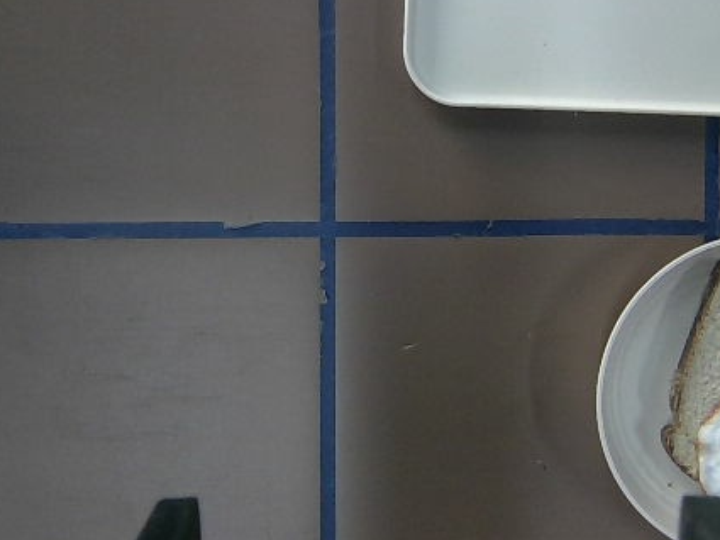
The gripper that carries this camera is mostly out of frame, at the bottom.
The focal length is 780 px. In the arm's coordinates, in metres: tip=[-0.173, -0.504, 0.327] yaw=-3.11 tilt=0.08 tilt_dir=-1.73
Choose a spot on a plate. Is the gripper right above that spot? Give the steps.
Plate: at (651, 330)
Where the gripper would land: (385, 312)
Error right in the picture ≈ 0.165 m
Error up in the picture ≈ -0.011 m
Picture right, in the arm's axes = (cos(yaw), sin(yaw)) = (cos(-3.11), sin(-3.11)) = (-1.000, -0.032)
Picture up, in the arm's axes = (-sin(yaw), cos(yaw)) = (0.032, -1.000)
Move = error right · picture right + error up · picture up = 0.165 · (-1.000, -0.032) + (-0.011) · (0.032, -1.000) = (-0.165, 0.006) m
New position = tip + move = (-0.173, -0.504) + (-0.165, 0.006) = (-0.338, -0.498) m
Length of the move = √((-0.165)² + 0.006²) = 0.165 m
Lined up (within 0.02 m)? 0.165 ≥ 0.02, so no
